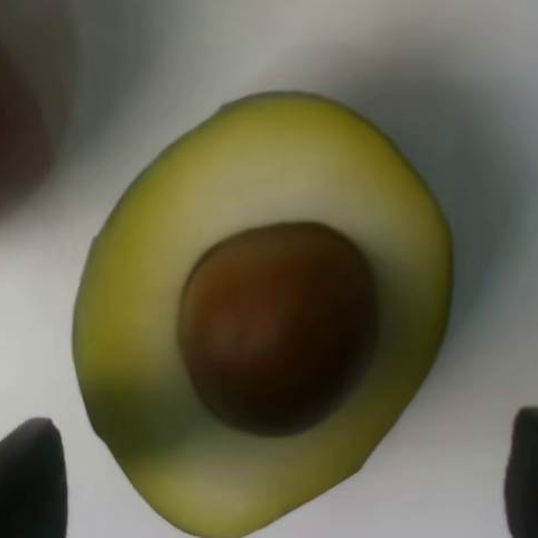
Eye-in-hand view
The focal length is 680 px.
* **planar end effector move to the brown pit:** 0.001 meters to the left / 0.027 meters up
